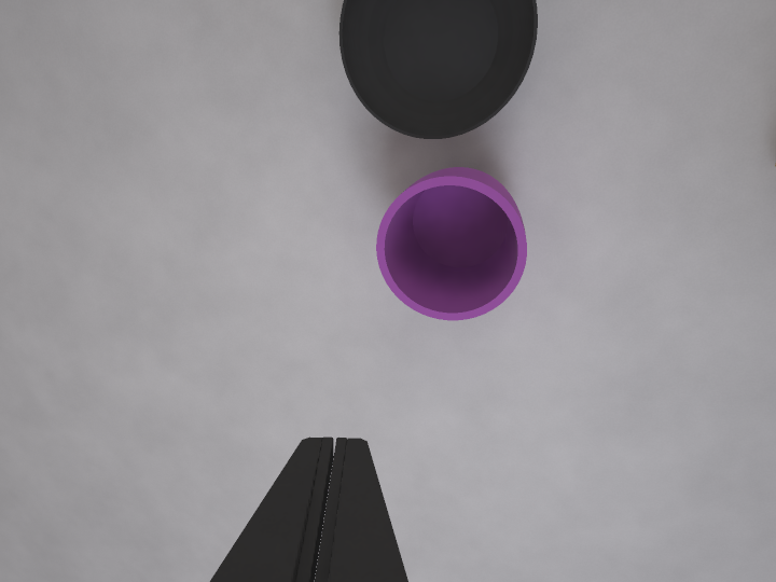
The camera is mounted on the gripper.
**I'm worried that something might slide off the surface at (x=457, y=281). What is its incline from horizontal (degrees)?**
~84°

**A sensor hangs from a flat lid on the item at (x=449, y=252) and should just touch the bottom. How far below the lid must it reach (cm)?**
~5.0 centimetres

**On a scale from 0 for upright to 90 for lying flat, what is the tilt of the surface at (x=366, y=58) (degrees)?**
~42°

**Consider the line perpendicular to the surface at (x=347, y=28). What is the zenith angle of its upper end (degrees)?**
~67°

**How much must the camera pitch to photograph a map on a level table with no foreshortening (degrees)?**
~25°

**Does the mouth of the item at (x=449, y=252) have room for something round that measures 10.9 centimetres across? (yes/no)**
no

